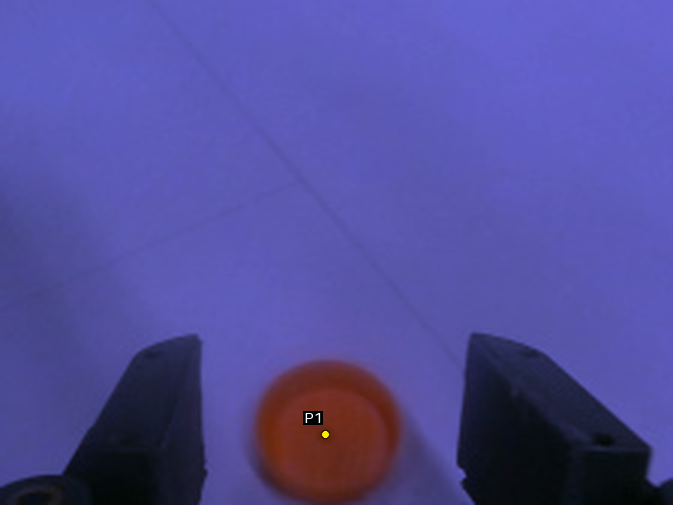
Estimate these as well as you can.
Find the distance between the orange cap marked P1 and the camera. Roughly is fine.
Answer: Approx. 12 cm
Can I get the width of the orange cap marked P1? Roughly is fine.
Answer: Approx. 3 cm
